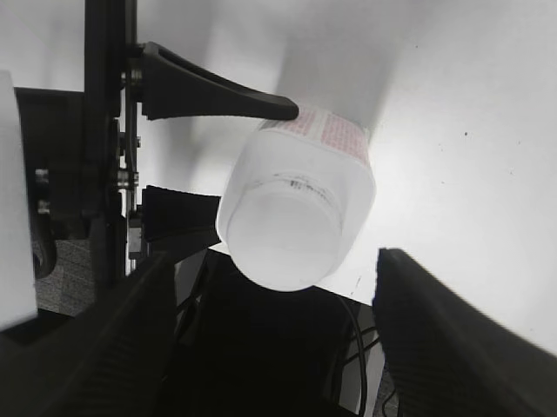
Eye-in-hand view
**Check: the spot at pixel (477, 365) nearer than 90 millimetres to camera?**
yep

**Camera-to-spot at pixel (99, 50) range? In mm, please. Digits only.**
160

**Give a pixel on the cap, and its distance along the optical axis in mm.**
(291, 235), 141 millimetres

